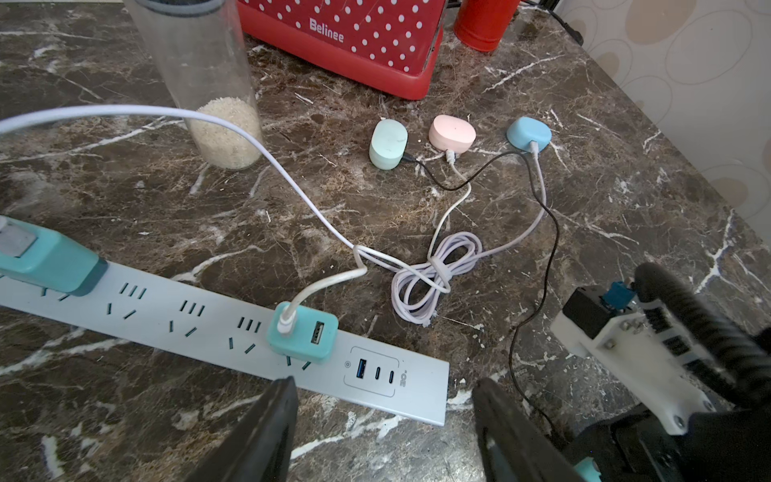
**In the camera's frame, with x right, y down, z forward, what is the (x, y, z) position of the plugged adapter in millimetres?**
(-48, 54, 161)

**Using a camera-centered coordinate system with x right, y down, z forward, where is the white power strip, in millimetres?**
(29, 108, 206)

